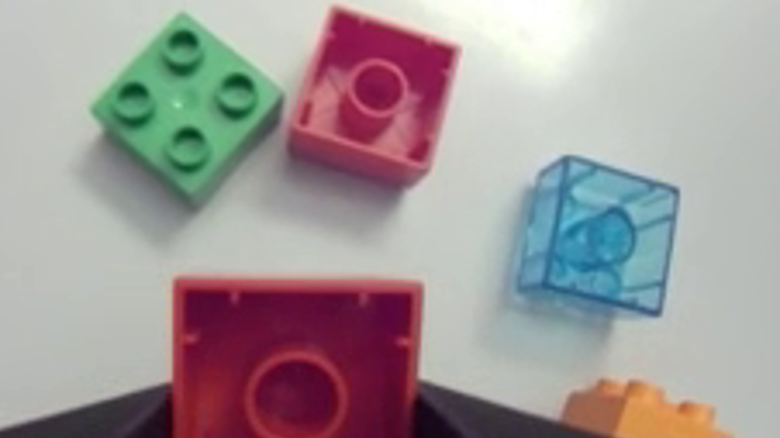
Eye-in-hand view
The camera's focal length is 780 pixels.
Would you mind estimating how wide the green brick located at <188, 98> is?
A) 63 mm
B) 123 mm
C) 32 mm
C
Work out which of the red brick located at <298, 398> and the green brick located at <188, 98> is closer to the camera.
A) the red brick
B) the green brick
A
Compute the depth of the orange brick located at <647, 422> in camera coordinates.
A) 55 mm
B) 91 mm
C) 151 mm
C
